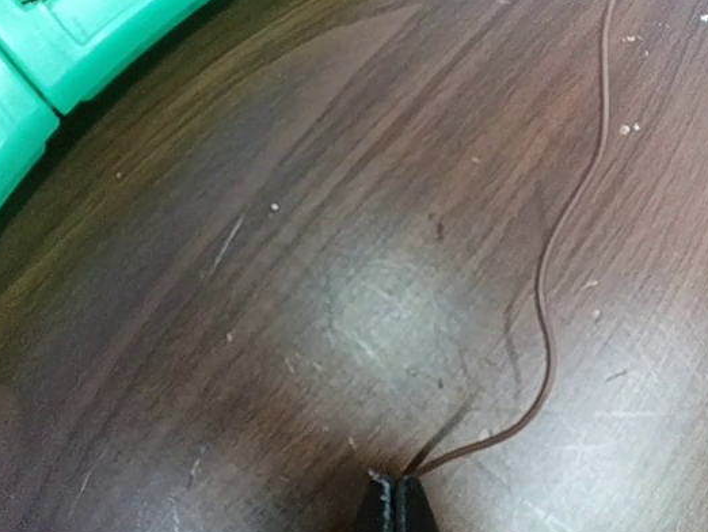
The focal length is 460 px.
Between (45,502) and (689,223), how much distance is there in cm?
20.6

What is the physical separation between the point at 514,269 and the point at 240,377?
0.073 m

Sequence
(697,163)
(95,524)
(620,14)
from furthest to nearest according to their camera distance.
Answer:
(620,14), (697,163), (95,524)

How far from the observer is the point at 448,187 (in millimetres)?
119

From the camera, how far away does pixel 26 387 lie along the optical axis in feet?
0.347

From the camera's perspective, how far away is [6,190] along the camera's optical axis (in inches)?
3.94

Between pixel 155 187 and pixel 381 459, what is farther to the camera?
pixel 155 187

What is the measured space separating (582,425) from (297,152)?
0.343 ft

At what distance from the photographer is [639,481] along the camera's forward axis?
92mm

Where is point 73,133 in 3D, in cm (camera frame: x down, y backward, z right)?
(-4.4, -13.2, -9.6)

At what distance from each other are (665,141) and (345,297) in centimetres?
11.6

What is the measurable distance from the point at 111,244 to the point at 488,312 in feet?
0.342

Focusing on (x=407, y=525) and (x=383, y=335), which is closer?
(x=407, y=525)

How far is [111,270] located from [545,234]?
11.9 cm

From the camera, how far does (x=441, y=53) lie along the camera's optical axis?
0.442 feet

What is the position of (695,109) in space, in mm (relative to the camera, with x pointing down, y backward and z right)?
(-58, -127, 124)

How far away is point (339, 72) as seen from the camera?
13.3 cm

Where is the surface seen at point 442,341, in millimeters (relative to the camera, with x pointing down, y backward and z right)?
(18, -107, 21)

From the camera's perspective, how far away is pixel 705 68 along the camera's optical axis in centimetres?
13.4

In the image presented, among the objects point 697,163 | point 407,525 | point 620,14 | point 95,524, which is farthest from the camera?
point 620,14

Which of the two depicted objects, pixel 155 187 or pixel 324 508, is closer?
pixel 324 508

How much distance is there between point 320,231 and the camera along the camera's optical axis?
0.117 m

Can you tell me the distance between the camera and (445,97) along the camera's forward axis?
12.9 centimetres
